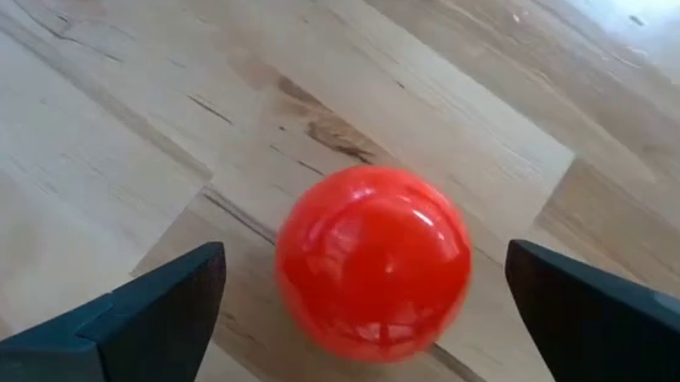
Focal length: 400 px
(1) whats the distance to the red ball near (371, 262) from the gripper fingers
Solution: Around 1.3 cm
